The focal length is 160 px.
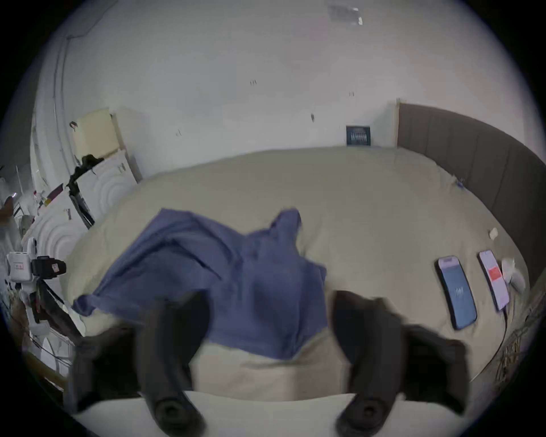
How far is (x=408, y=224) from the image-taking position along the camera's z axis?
0.290 meters

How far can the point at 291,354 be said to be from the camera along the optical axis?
0.147 m

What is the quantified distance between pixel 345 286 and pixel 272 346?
0.144 meters

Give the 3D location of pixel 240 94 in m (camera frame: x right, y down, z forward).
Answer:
(-0.210, -0.798, 0.826)

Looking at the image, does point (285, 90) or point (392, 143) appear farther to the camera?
point (392, 143)

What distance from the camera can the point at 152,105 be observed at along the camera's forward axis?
0.836 meters

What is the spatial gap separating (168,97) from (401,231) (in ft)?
4.968

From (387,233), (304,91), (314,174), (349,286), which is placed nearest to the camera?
(349,286)

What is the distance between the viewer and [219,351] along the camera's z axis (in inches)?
6.83

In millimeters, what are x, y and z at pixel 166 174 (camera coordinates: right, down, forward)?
(-838, -350, 1062)

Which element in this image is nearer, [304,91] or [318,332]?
[318,332]

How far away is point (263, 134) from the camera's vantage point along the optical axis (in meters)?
0.984

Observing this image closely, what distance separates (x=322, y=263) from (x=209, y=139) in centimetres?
113.9

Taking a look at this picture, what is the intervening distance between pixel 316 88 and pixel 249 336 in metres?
1.164

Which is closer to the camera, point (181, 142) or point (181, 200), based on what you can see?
point (181, 200)

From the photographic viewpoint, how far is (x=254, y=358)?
0.165 meters

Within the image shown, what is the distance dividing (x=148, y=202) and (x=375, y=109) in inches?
57.65

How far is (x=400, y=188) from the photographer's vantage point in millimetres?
401

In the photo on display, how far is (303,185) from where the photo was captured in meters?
0.506

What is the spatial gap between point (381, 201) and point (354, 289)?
27.4 cm

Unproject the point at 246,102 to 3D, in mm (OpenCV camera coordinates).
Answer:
(-171, -748, 859)

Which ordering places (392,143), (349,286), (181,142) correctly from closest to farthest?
(349,286) < (392,143) < (181,142)

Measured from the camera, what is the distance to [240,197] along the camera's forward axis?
50.1 centimetres
